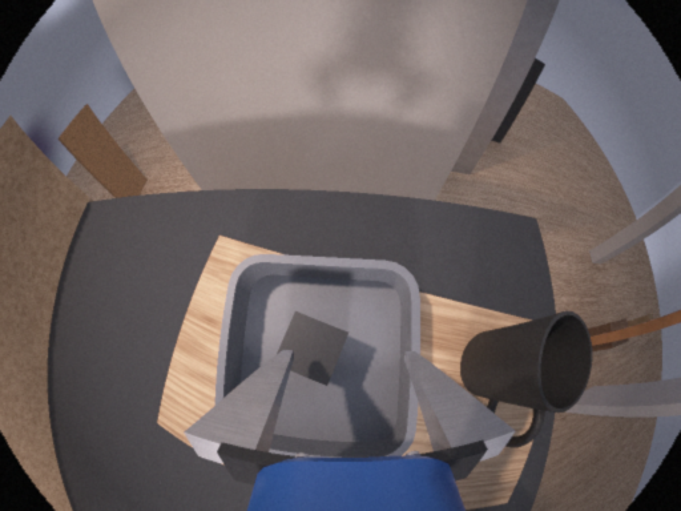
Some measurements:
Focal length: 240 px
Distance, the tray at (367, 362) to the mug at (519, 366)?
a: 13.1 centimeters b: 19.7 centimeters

a

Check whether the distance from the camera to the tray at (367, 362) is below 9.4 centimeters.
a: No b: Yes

a

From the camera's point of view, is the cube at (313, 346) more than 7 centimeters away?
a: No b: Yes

b

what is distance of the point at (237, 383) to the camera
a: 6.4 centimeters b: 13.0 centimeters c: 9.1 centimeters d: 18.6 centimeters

d

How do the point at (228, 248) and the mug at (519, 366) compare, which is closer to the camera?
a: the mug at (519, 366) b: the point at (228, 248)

a

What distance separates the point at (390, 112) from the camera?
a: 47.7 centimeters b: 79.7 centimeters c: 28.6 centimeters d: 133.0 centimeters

a

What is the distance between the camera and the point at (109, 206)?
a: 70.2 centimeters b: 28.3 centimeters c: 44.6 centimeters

b

